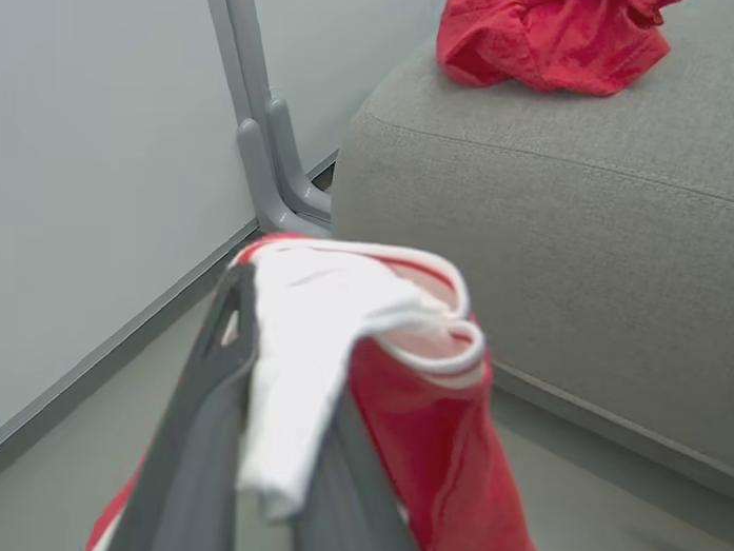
the spot at pixel (x=337, y=427) depth value (centimetres): 7.2
real distance the spot at pixel (x=13, y=278) to the spot at pixel (x=616, y=251) (centimetres): 54.4
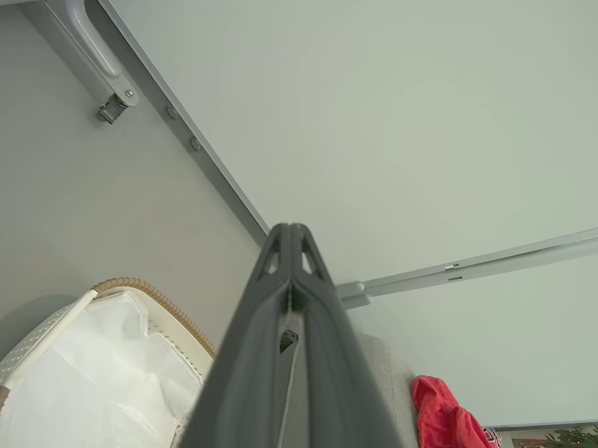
the spot at pixel (x=25, y=75) depth value (centimetres): 46.0
real distance the spot at pixel (x=531, y=371) to the spot at pixel (x=490, y=90) (centimetres): 101.7
